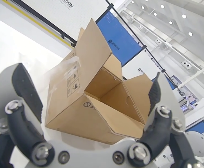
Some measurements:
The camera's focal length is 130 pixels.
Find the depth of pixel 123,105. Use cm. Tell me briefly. The camera's distance to pixel 123,105 comes out to 60 centimetres.
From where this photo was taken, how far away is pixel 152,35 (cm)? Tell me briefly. Pixel 152,35 appears at a camera distance of 773 centimetres.
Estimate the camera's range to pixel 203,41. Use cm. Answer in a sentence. Seen from the camera, pixel 203,41 lies at a depth of 685 centimetres.
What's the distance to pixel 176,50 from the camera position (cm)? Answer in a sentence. From the viewpoint of this photo, pixel 176,50 is 742 centimetres away.
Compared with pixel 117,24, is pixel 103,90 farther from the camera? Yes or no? no
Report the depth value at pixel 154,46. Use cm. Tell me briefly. Pixel 154,46 sits 769 centimetres from the camera.
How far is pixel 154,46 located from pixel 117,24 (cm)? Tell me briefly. Straight-line distance, pixel 154,46 to pixel 117,24: 590 centimetres.
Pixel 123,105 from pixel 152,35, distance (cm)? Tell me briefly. The estimated distance from pixel 152,35 to pixel 123,105 is 830 centimetres.
